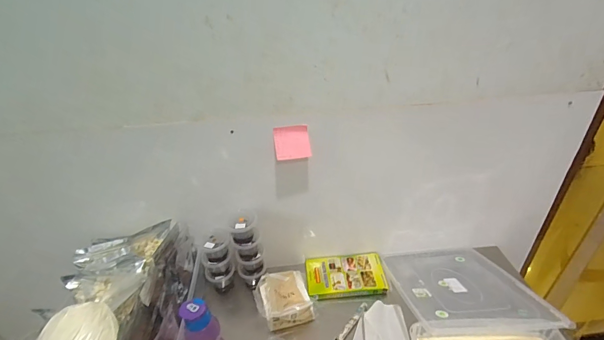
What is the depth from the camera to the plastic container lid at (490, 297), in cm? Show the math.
Opposite edges: (382, 257), (574, 329)
Physical span across the view ≈ 49.5 cm
Span in pixels = √((574 − 382)² + (329 − 257)²) = 205 px
Focal length ≈ 320 px
Depth = focal length × physical span ÷ span in pixels = 320 × 49.5 ÷ 205 = 77.3 cm
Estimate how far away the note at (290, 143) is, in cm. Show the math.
Opposite edges: (274, 144), (309, 141)
Physical span across the view ≈ 7.8 cm
Span in pixels = √((309 − 274)² + (144 − 141)²) = 35 px
Depth = focal length × physical span ÷ span in pixels = 320 × 7.8 ÷ 35 = 71.3 cm
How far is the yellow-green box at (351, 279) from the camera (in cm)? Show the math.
Opposite edges: (306, 280), (384, 272)
Physical span across the view ≈ 21.3 cm
Span in pixels = √((384 − 306)² + (280 − 272)²) = 78 px
Depth = focal length × physical span ÷ span in pixels = 320 × 21.3 ÷ 78 = 87.4 cm
